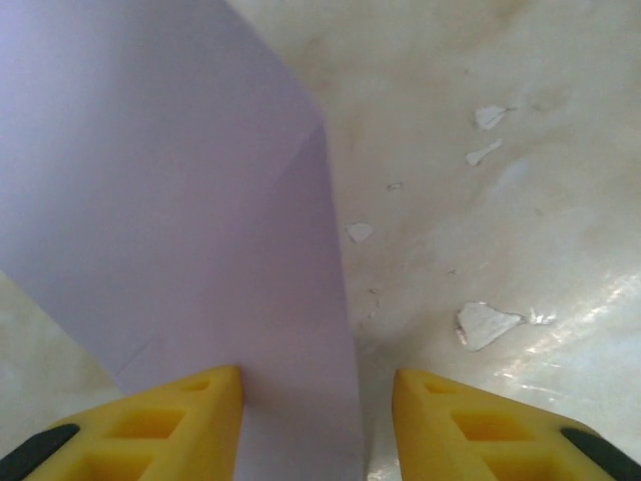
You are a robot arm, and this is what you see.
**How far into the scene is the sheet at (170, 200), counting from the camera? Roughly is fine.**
~12 centimeters

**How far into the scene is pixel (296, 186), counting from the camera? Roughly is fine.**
~12 centimeters

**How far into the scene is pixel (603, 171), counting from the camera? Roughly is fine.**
~10 centimeters

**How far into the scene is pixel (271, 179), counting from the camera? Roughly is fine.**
~12 centimeters

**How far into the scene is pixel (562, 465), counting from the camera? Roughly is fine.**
~6 centimeters

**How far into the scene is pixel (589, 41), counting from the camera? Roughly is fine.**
~10 centimeters

